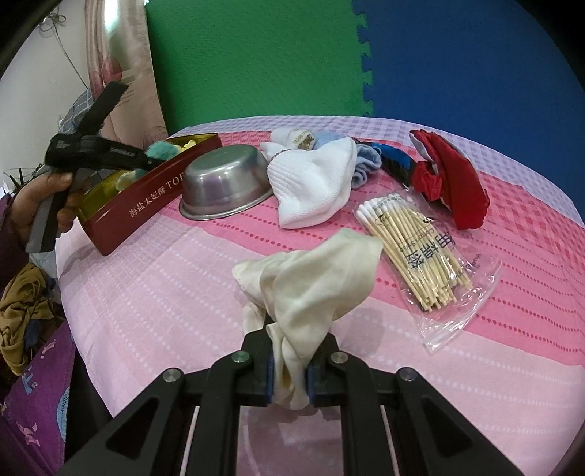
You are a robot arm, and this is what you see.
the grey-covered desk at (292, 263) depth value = Not in view
pixel of the cream cloth = (314, 282)
depth of the surface at (274, 274) = 8.5 centimetres
the surface at (328, 299) z distance from camera = 7.7 centimetres
the pink desk at (165, 293) vs the surface at (382, 96) nearer camera = The pink desk at (165, 293)
